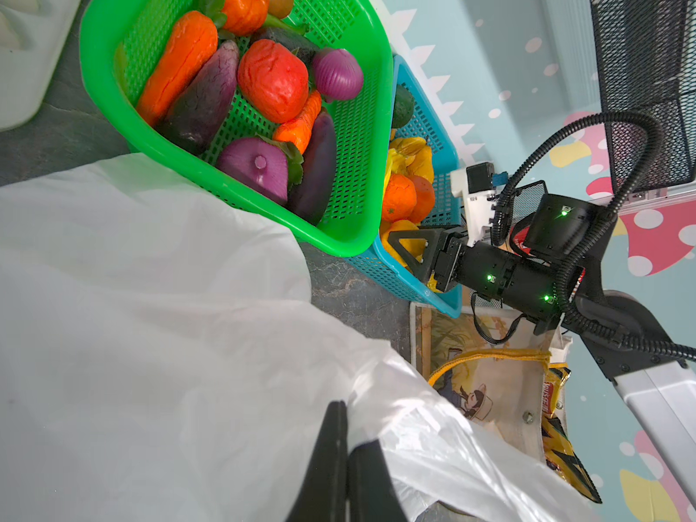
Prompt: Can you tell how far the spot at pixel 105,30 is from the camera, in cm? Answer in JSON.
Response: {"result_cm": 16.8}

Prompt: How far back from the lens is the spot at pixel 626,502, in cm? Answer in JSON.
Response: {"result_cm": 56.5}

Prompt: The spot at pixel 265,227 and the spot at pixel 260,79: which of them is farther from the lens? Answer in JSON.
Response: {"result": "spot at pixel 260,79"}

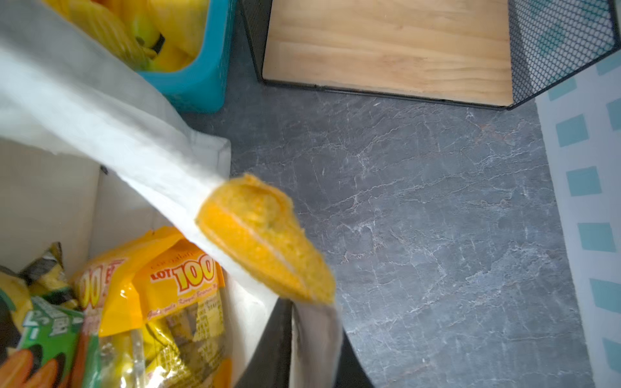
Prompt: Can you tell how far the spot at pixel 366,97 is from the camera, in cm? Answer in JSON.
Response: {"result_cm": 25.9}

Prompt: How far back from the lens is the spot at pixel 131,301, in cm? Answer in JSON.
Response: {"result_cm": 12.9}

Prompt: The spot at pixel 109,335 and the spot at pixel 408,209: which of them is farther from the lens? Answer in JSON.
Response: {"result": "spot at pixel 408,209"}

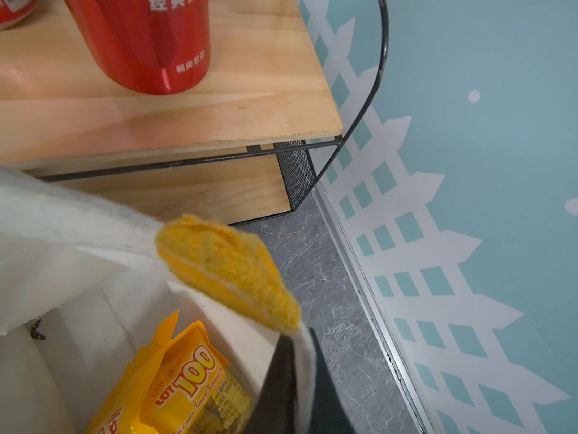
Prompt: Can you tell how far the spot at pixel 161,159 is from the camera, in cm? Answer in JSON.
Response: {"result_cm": 15.3}

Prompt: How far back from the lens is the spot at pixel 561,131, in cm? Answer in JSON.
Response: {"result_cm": 14.0}

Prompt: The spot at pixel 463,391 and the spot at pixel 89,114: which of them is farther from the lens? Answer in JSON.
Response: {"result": "spot at pixel 463,391"}

